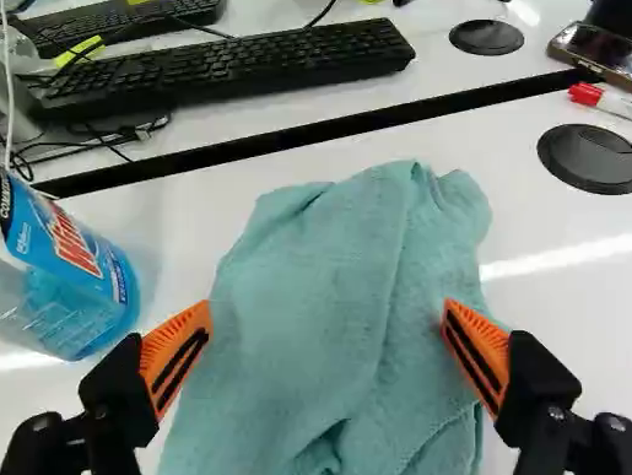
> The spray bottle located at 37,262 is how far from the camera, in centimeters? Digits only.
15.2
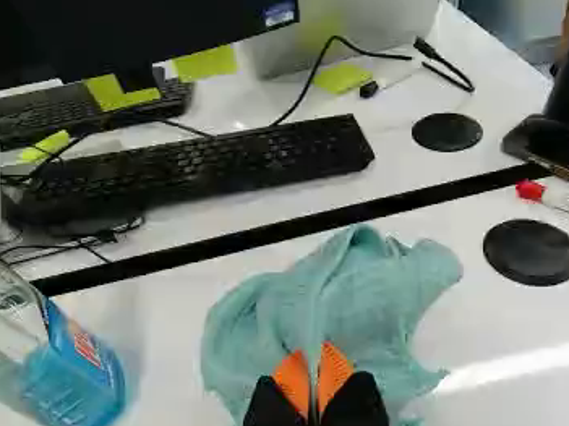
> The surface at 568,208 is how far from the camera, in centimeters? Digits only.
39.9
